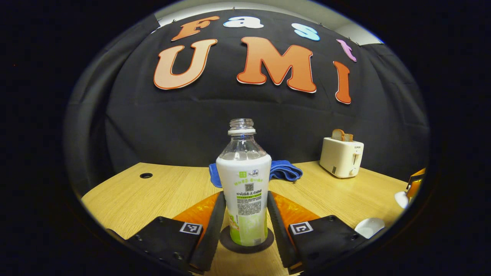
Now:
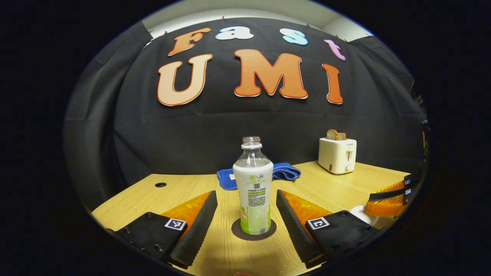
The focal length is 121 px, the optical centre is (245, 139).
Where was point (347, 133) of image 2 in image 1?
[354, 135]
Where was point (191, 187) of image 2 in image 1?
[179, 180]
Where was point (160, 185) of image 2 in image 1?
[146, 176]
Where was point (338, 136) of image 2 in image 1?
[344, 137]
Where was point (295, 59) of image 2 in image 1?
[306, 52]
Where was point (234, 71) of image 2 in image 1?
[239, 57]
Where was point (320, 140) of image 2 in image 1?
[325, 139]
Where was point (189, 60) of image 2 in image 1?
[192, 44]
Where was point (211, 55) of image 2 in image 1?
[216, 40]
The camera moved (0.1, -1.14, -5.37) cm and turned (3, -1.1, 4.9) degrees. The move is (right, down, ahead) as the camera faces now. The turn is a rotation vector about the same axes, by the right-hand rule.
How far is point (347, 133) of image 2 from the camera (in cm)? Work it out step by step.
In image 1: (354, 135)
Lens distortion: too large to triangulate
Depth ≈ 55.2 cm
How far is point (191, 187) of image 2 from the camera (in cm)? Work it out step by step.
In image 1: (179, 180)
Lens distortion: too large to triangulate
Depth ≈ 37.9 cm
